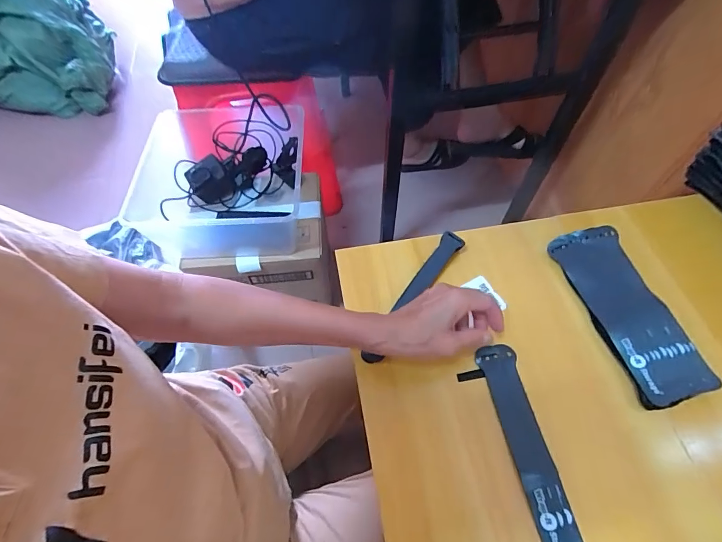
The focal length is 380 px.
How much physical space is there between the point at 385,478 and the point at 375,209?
999 mm

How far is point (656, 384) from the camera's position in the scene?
391mm

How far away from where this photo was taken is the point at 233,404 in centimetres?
42.2

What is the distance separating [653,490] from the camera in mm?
363

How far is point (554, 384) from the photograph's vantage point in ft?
1.342

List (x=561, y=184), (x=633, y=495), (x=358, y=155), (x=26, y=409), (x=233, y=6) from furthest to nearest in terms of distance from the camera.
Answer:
(x=358, y=155) → (x=561, y=184) → (x=233, y=6) → (x=633, y=495) → (x=26, y=409)

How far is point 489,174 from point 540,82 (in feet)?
1.751

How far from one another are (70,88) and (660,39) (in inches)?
70.65

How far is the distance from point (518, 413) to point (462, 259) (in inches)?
7.37

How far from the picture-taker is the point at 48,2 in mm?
1344

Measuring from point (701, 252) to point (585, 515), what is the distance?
1.202 feet

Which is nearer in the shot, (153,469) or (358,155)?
(153,469)

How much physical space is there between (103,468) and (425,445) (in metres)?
0.290

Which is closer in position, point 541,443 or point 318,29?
point 541,443

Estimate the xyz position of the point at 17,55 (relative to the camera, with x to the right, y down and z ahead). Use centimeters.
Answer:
(-130.6, -82.1, 136.1)

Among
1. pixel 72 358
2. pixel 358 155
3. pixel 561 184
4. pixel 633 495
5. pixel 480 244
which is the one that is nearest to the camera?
pixel 72 358

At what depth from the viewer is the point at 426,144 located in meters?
1.111

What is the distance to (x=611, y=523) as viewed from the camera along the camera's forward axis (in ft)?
1.157

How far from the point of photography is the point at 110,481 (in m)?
0.204

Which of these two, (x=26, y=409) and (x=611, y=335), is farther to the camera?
(x=611, y=335)

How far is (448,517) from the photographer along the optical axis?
366 mm

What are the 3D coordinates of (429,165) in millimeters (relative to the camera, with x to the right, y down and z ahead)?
(219, -341, 1203)

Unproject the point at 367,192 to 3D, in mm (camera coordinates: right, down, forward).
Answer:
(22, -270, 1276)
